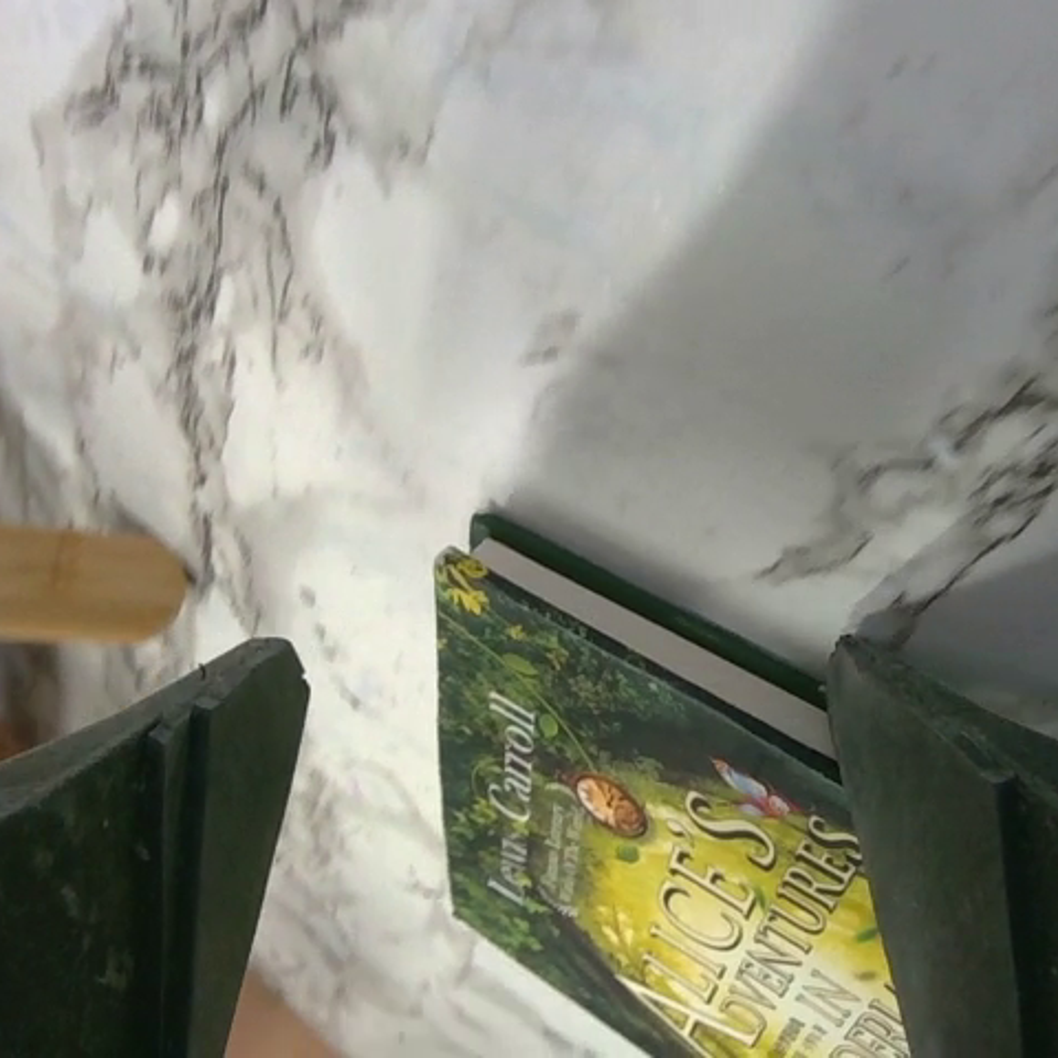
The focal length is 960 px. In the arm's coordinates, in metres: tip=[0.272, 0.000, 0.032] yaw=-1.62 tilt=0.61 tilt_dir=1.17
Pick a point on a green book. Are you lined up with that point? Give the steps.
Green book: pixel (649, 821)
Spot straight below the gripper: (648, 568)
Gap right in the picture ≈ 0.009 m
Gap up in the picture ≈ -0.049 m
Picture right, in the arm's axes = (cos(yaw), sin(yaw)) = (cos(-1.62), sin(-1.62)) = (-0.049, -0.999)
Picture up, in the arm's axes = (-sin(yaw), cos(yaw)) = (0.999, -0.049)
Move = gap right · picture right + gap up · picture up = 0.009 · (-0.049, -0.999) + (-0.049) · (0.999, -0.049) = (-0.049, -0.007) m
Target = tip + move = (0.272, 0.000) + (-0.049, -0.007) = (0.223, -0.007) m
Length of the move = √((-0.049)² + (-0.007)²) = 0.049 m
Lined up (within 0.02 m)? 0.049 ≥ 0.02, so no
